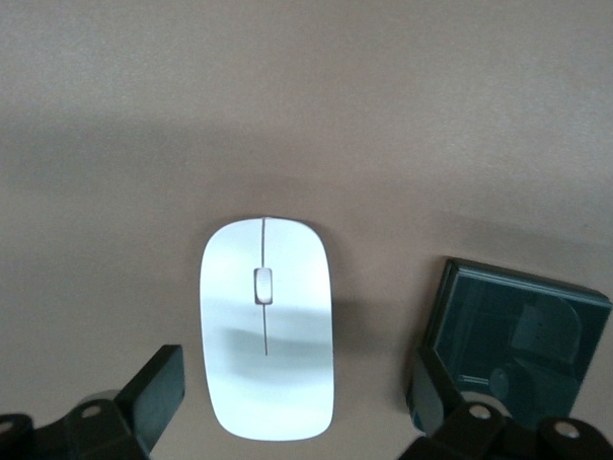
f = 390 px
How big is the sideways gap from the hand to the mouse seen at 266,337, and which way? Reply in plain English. My estimate is 1.3 cm left.
